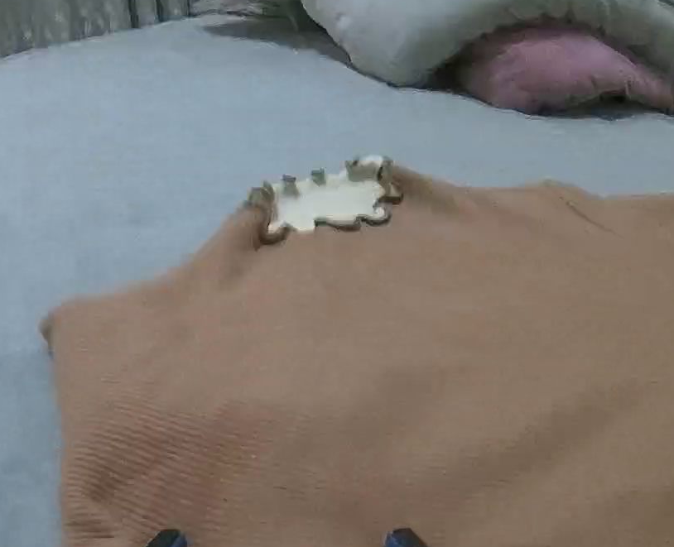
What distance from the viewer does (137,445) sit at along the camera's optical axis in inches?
6.11

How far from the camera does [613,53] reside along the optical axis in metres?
0.550

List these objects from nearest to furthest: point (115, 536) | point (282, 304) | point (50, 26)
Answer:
1. point (115, 536)
2. point (282, 304)
3. point (50, 26)

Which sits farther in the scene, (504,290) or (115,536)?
(504,290)

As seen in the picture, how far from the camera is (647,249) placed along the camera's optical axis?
28.7 centimetres

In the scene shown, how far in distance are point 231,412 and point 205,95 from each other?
496 mm

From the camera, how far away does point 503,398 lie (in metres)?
0.186

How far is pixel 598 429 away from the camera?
0.173m

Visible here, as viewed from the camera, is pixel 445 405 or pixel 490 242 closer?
pixel 445 405

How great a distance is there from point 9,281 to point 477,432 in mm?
235

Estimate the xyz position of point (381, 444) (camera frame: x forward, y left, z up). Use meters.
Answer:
(0.165, -0.013, -0.047)

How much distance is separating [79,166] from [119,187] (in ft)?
0.231

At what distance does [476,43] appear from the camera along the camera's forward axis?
0.580 m

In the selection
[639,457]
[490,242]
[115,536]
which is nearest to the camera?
[115,536]

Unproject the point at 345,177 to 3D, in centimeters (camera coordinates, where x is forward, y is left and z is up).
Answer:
(34.5, -0.5, 5.4)

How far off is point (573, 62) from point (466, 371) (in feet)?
1.486

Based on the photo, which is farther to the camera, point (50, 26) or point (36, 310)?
point (50, 26)

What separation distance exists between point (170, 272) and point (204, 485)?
128mm

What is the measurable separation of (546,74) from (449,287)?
0.383 meters

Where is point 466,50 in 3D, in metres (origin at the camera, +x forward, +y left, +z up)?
(0.592, -0.132, 0.230)

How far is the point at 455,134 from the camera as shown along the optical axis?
0.478 meters

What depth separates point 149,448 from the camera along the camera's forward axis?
0.155 metres

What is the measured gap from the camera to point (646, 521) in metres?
0.141
